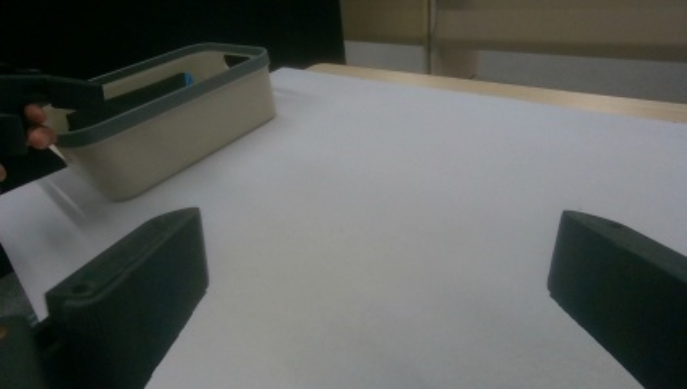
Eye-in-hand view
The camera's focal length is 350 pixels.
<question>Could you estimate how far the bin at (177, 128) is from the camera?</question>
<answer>39.6 cm</answer>
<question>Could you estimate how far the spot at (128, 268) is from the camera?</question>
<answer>6.1 cm</answer>
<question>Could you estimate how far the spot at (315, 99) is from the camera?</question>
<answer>53.8 cm</answer>
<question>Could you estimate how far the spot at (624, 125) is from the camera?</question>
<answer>36.9 cm</answer>
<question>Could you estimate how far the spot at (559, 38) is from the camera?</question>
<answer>139.5 cm</answer>
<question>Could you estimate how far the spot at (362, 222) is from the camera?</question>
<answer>30.4 cm</answer>
